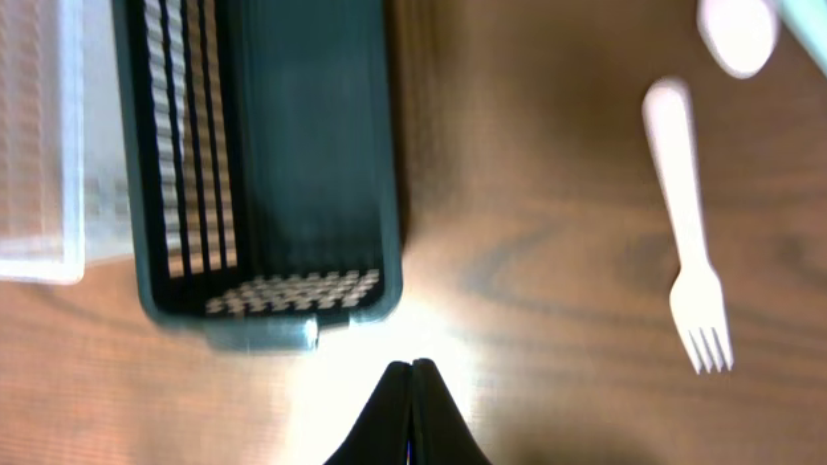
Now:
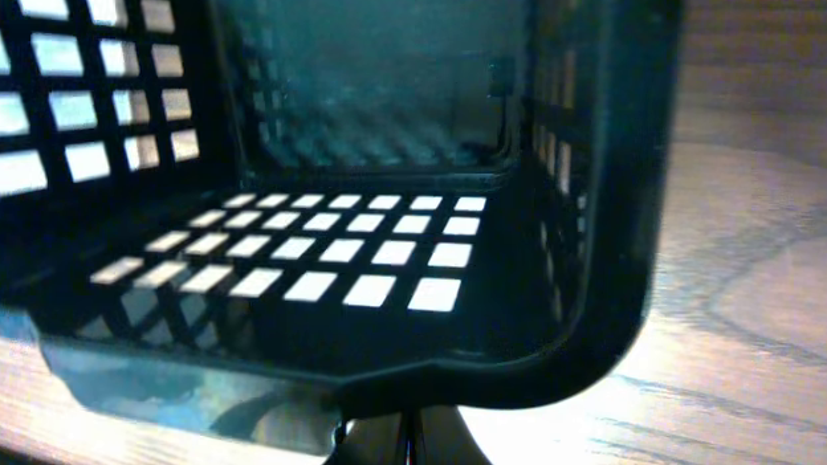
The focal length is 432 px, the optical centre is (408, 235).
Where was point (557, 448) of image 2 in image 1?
hidden
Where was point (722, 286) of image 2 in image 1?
[489, 276]
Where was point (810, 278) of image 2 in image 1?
[525, 267]
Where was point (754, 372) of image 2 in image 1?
[515, 320]
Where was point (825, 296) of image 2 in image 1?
[532, 275]
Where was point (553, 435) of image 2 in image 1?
hidden
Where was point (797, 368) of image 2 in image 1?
[531, 315]
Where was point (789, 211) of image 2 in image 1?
[508, 236]
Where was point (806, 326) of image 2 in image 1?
[529, 291]
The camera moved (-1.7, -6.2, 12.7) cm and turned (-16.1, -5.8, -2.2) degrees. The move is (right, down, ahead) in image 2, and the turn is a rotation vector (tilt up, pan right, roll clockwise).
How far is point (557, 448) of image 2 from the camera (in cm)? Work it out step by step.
In image 1: hidden, so can't triangulate
Depth by eye ≈ 16.1 cm
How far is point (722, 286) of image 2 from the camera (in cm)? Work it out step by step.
In image 1: (489, 276)
Lens distortion: small
Without the rotation = (489, 276) rotated by (16.1, 5.8, 2.2) degrees = (538, 157)
Disparity in x = 538 - 722 = -184 px
Pixels from centre = 538 - 408 = 130 px
Depth = (focal length × move right - pixels from centre × move ahead) / disparity = (432 × (-1.7) - 130 × 12.7) / (-184) = (-734.4 - 1651) / (-184) = -2385.4 / (-184) = 13.0 cm
